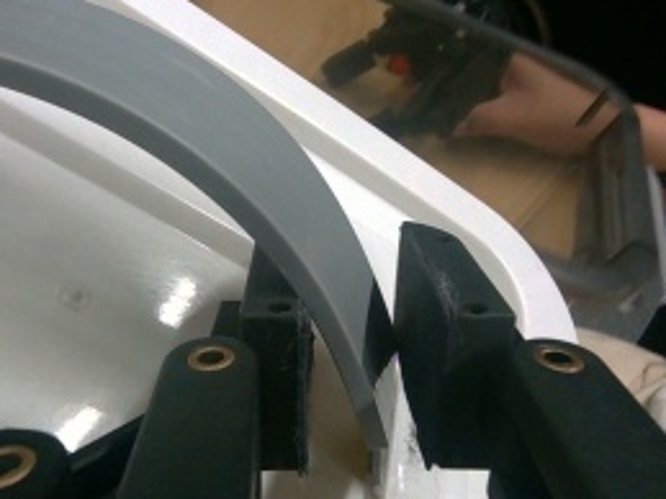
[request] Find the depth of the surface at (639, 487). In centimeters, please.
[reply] 5.4 centimeters.
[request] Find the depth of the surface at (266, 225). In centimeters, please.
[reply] 7.5 centimeters.
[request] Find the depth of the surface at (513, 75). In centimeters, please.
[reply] 39.3 centimeters.
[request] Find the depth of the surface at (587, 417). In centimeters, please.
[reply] 6.3 centimeters.
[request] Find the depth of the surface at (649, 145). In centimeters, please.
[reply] 42.4 centimeters.
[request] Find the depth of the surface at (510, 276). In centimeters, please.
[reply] 16.6 centimeters.
